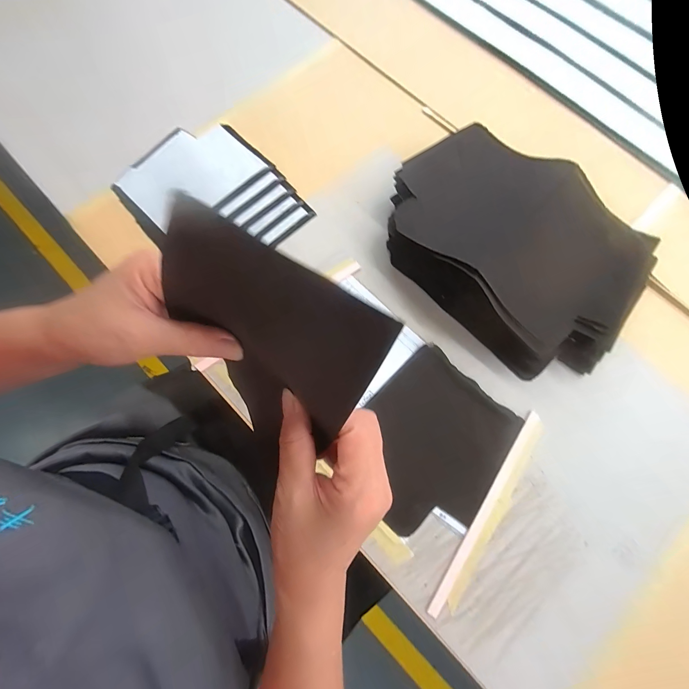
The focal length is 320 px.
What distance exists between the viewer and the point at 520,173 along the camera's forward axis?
34.5 centimetres

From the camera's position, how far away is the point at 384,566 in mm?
305

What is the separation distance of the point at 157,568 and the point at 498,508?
299mm

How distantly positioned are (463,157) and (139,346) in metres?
0.37

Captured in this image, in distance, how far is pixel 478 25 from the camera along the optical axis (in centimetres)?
48.2

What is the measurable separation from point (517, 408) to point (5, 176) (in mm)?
2425

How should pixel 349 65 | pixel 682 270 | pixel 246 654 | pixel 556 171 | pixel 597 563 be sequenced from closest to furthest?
pixel 246 654, pixel 597 563, pixel 556 171, pixel 682 270, pixel 349 65

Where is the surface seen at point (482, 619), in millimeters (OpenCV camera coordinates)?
(126, 251, 296)

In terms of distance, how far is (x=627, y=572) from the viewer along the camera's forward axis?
0.30 metres

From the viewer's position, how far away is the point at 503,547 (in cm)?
31.4

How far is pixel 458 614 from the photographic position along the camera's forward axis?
0.30 metres

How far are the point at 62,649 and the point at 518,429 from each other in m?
0.37

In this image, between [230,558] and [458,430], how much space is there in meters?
0.26

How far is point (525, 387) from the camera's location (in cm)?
35.6

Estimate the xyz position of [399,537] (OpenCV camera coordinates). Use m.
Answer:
(0.053, 0.186, 0.312)

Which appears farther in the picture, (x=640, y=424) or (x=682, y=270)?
(x=682, y=270)

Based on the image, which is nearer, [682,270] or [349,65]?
[682,270]

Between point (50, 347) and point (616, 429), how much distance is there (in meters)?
0.51

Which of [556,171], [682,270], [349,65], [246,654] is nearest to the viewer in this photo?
[246,654]

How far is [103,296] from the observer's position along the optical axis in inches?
7.70

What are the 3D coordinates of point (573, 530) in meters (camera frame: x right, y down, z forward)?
(0.226, 0.183, 0.319)

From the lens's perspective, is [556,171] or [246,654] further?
[556,171]

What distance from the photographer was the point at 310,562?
190mm
